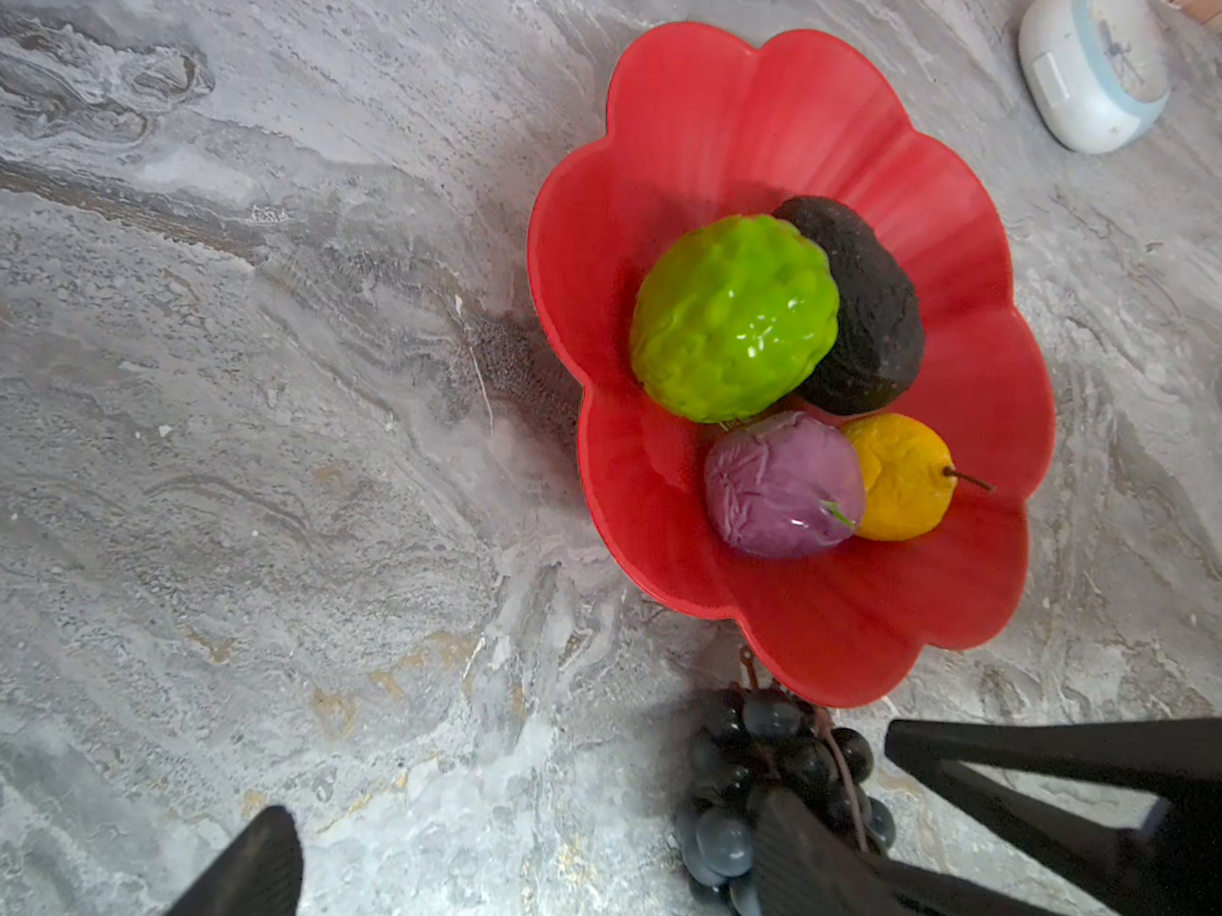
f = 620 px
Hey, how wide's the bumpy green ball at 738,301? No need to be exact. 64 millimetres
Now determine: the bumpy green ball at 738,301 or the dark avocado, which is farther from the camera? the dark avocado
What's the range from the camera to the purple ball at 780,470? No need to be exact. 220 millimetres
